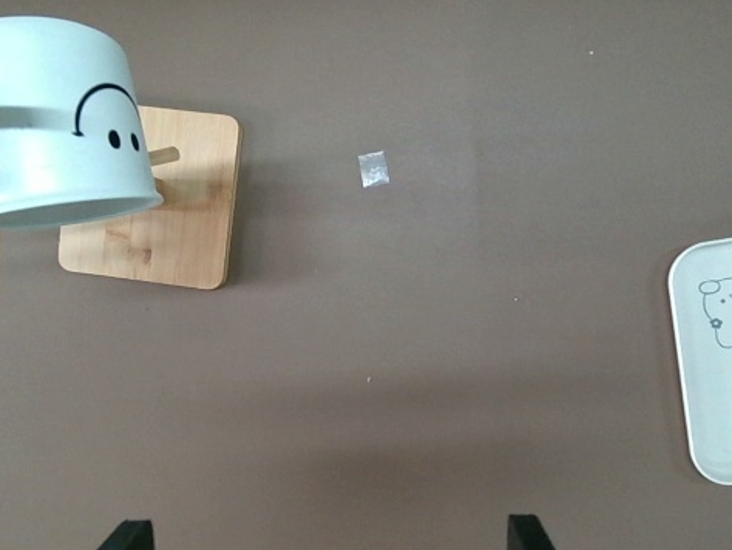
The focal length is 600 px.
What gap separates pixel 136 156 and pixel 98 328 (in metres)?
0.32

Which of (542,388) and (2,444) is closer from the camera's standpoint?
(542,388)

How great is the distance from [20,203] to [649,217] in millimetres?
483

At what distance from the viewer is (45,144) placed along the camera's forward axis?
0.28 metres

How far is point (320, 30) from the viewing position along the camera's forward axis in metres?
0.56

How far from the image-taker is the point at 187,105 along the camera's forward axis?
56.8 centimetres

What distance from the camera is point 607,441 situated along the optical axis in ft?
1.76

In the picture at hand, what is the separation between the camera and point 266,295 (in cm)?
56.3

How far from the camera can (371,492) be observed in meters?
0.56

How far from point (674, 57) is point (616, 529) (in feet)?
1.40

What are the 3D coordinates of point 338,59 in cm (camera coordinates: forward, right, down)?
(55.4, -2.4, -19.6)

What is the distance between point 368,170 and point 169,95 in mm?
201

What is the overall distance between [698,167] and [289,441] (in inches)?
17.57

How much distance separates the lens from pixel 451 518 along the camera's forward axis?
0.55 meters

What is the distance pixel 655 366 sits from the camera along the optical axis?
0.53m

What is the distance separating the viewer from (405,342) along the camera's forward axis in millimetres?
551

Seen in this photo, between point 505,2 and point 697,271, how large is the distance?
29.3 cm

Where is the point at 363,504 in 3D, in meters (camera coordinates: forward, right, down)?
(0.556, -0.002, 0.218)

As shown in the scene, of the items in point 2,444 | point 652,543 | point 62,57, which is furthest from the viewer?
point 2,444

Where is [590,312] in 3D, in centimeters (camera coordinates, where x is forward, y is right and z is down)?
(53.6, 20.3, 3.5)

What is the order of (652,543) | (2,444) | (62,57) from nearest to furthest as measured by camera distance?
1. (62,57)
2. (652,543)
3. (2,444)

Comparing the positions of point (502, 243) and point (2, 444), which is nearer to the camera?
point (502, 243)
